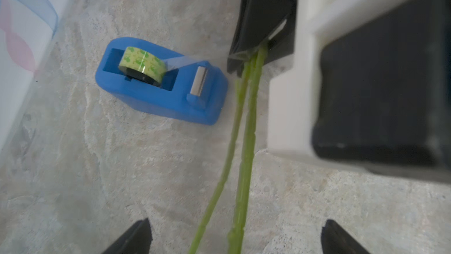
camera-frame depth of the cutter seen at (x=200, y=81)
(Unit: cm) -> The camera's distance to the cutter seen at (x=200, y=81) comes out to 16.6 centimeters.
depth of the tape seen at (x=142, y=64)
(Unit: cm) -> The camera's distance to the tape seen at (x=142, y=64) comes out to 16.7 centimeters.
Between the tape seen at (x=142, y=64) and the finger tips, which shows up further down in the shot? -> The finger tips are further down in the shot.
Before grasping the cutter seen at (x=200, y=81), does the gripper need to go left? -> yep
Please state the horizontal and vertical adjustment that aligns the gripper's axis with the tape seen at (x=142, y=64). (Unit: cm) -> Centering the claw on the tape seen at (x=142, y=64) means moving it 8.0 centimeters left and 5.0 centimeters up.
